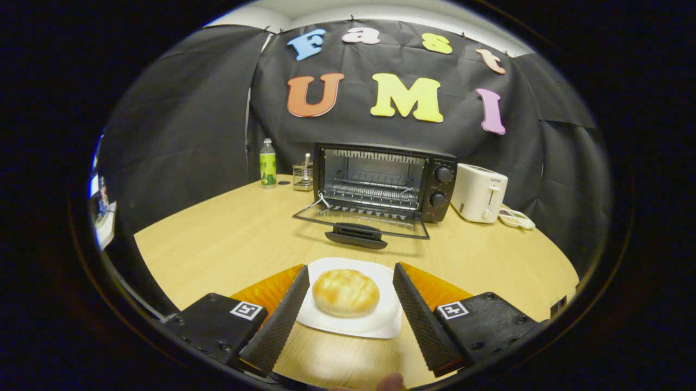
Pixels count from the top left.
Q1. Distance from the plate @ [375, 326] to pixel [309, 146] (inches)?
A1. ~33.0in.

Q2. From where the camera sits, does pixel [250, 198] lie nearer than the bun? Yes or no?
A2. No.

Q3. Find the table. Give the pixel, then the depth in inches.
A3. [217, 239], 10.9in

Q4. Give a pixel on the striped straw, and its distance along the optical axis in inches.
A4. Not found.

